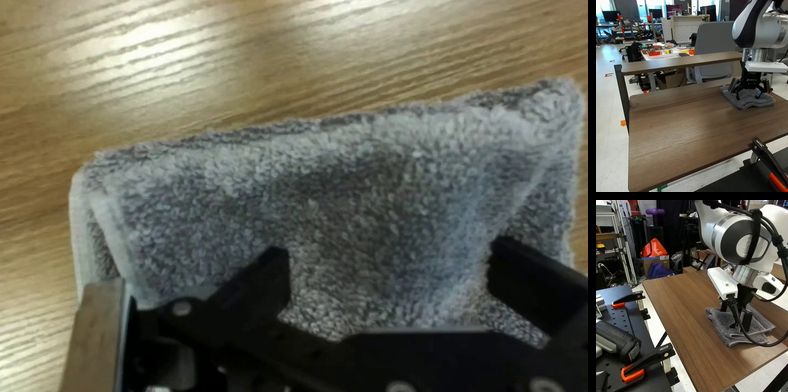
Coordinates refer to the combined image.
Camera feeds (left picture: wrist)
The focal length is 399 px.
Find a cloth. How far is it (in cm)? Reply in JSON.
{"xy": [343, 190], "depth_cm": 15.6}
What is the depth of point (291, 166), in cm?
15.0
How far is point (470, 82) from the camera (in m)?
0.16
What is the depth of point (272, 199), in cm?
15.6
